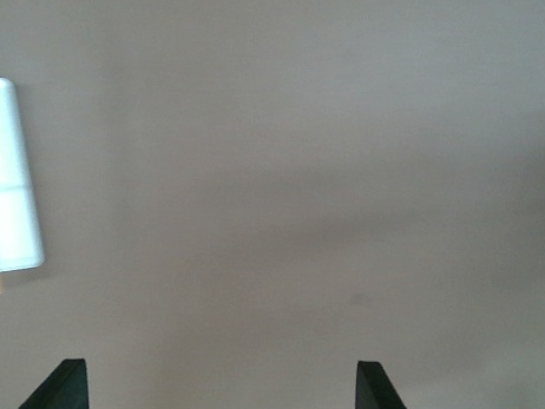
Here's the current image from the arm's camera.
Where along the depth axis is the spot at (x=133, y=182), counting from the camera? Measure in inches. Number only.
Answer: 23.8
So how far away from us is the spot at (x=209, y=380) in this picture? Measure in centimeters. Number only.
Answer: 67.1
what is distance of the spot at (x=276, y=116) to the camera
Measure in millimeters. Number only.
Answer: 646
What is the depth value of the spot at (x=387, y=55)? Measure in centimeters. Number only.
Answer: 67.9
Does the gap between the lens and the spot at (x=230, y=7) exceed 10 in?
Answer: yes
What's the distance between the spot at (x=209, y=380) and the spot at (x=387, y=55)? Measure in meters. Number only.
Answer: 0.546
